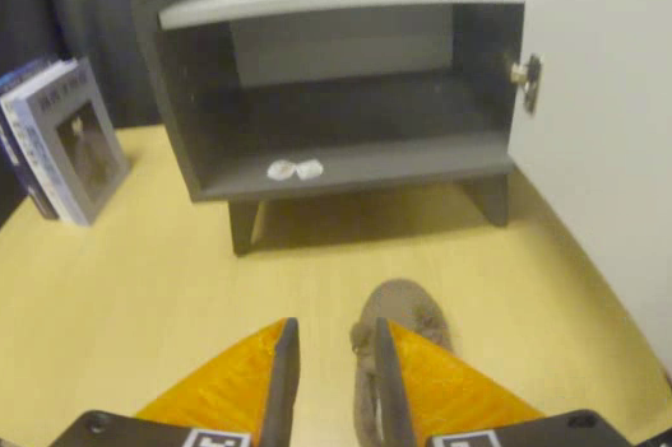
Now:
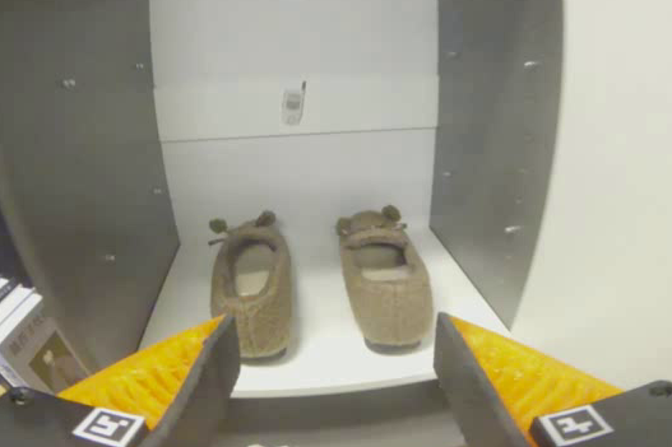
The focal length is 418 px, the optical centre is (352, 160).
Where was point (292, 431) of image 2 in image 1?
[320, 146]
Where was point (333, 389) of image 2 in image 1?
[357, 1]
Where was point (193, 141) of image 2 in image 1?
out of view
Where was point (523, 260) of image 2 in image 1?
out of view
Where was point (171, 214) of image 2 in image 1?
out of view
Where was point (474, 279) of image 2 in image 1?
out of view
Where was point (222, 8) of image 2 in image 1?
out of view
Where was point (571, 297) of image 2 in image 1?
out of view
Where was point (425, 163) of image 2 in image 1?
out of view
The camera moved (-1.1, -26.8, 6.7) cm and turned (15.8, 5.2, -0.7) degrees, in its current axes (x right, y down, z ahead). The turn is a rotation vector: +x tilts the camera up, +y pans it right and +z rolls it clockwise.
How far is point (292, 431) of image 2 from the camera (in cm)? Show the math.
In image 1: (320, 146)
Lens distortion: too large to triangulate
Estimated depth ≈ 40.7 cm
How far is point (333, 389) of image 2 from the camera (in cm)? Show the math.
In image 1: (357, 1)
Lens distortion: too large to triangulate
Estimated depth ≈ 28.7 cm
